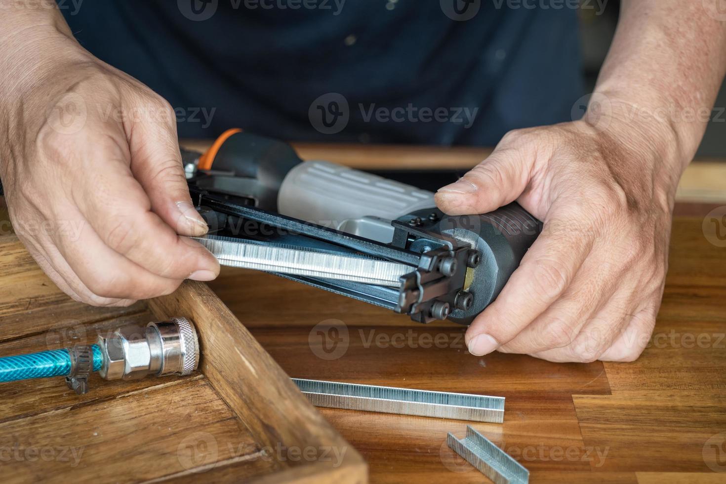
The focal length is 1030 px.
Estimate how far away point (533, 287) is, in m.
0.541
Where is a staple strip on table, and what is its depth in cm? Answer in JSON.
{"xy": [403, 401], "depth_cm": 52.2}
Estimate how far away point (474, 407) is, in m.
0.522
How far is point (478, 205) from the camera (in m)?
0.560
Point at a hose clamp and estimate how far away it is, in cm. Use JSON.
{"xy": [80, 368], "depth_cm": 49.4}
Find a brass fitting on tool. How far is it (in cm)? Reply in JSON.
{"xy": [149, 350], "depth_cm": 50.2}
